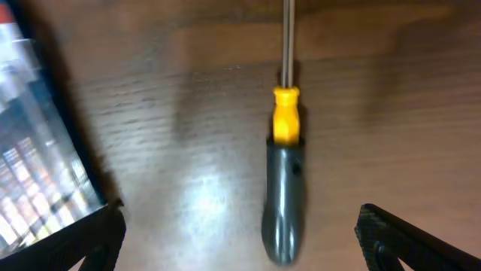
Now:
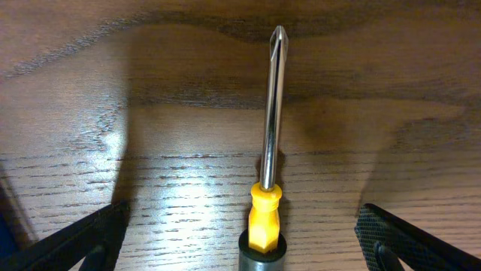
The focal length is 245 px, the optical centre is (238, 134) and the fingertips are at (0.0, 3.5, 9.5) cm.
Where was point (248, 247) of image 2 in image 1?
[274, 142]
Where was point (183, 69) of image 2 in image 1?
out of view
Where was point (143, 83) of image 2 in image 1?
[183, 8]
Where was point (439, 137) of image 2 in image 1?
[433, 37]
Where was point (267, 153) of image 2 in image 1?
[284, 56]
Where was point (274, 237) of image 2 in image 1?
[295, 130]
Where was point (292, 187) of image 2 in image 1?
[308, 94]
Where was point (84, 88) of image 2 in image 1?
[139, 16]
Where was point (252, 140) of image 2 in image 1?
[272, 51]
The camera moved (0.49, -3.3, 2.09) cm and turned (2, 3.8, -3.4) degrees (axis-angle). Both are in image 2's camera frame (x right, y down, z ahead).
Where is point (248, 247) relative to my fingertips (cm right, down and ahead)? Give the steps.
Match in image 1: (274, 142)
Lens distortion: small
Corrected for the turn = (274, 142) rotated by (-2, -3.8, 3.4) degrees = (257, 152)
Shift in y = 152 - 247 = -95 px
Pixels from centre = 152 - 134 = 18 px
Depth = (focal length · move down - pixels from centre · move ahead) / shift = (245 · (-3.3) - 18 · 2.09) / (-95) = (-808.5 - 37.62) / (-95) = -846.12 / (-95) = 8.9 cm
Right of the camera = (x - centre x) · depth / focal length = (248 - 238) · 8.9 / 245 = 0.4 cm
Down from the camera = (y - centre y) · depth / focal length = (247 - 134) · 8.9 / 245 = 4.1 cm
Offset = (right, down, depth) - fingertips = (0.4, 4.1, 8.9) - (0.0, 3.5, 9.5) = (0.4, 0.6, -0.6) cm
Is that point where the fingertips would close? yes
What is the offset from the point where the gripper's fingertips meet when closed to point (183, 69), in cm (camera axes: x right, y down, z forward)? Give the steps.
Match in image 1: out of view, so can't triangulate
Depth by eye ≈ 7.5 cm
Right of the camera = (x - centre x) · depth / focal length = (183 - 238) · 7.5 / 245 = -1.7 cm
Down from the camera = (y - centre y) · depth / focal length = (69 - 134) · 7.5 / 245 = -2.0 cm
Offset = (right, down, depth) - fingertips = (-1.7, -2.0, 7.5) - (0.0, 3.5, 9.5) = (-1.7, -5.5, -2.0) cm
Is that point where the fingertips would close? no
